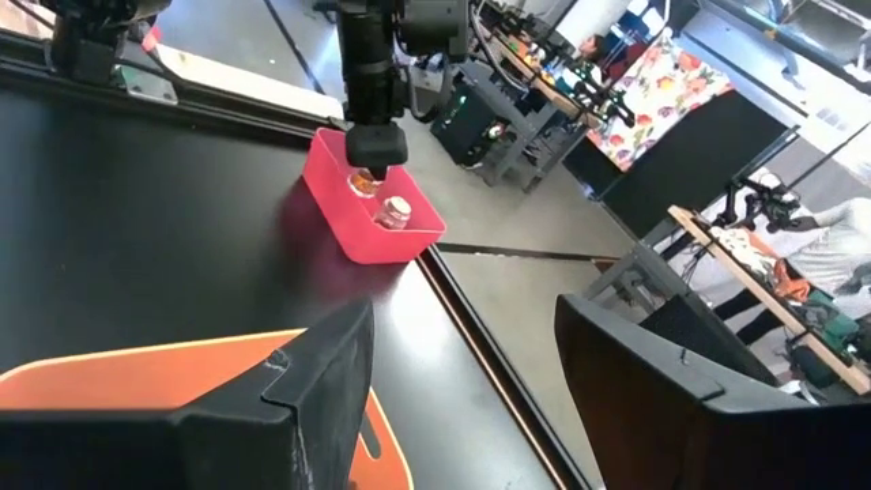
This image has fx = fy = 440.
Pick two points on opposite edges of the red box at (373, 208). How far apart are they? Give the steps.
Real span ~ 20.6 cm
Edge pixels: (317, 131), (410, 259)
Apparent span = sqrt((410 - 317)**2 + (259 - 131)**2) = 158 px
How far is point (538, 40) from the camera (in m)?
3.515
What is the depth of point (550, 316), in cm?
255.9
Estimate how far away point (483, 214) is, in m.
3.053
